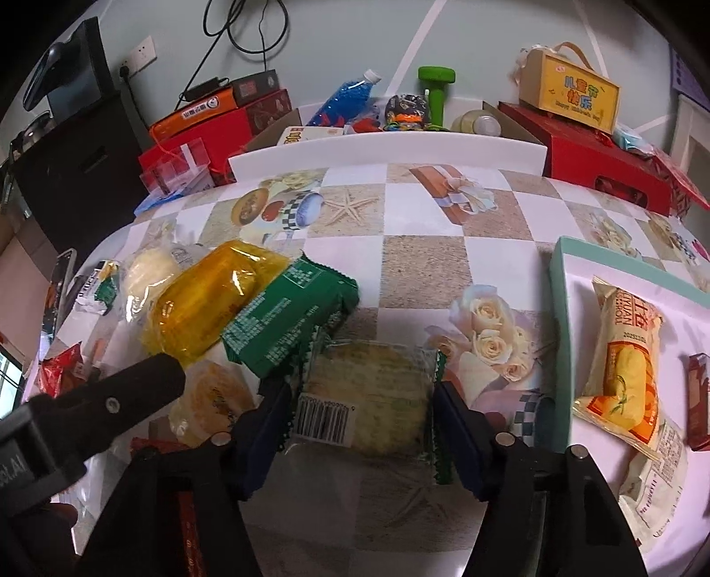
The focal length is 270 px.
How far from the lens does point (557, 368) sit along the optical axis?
11.8 cm

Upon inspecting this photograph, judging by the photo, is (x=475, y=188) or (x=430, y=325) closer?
(x=430, y=325)

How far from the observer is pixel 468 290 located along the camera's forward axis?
16.5 centimetres

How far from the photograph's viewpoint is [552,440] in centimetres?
9.9

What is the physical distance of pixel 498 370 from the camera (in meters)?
0.131

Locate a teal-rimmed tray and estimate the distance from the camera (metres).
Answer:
(559, 311), 0.126 metres

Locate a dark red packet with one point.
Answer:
(699,400)

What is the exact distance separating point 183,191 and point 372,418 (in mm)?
457

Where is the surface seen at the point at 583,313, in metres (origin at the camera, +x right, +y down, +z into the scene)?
(0.149, 0.000, 0.137)

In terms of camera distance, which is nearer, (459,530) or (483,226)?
(459,530)

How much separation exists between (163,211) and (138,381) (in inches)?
12.59

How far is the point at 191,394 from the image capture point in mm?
103

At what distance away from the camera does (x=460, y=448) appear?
0.079 metres

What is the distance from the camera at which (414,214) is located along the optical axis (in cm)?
20.8

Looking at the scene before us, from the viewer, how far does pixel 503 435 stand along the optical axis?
7.2 cm

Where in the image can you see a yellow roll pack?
(626, 369)

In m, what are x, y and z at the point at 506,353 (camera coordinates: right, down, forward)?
(0.082, 0.022, 0.136)

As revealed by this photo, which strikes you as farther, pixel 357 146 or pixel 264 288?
pixel 357 146

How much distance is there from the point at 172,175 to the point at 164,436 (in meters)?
0.430

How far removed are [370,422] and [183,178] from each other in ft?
1.705
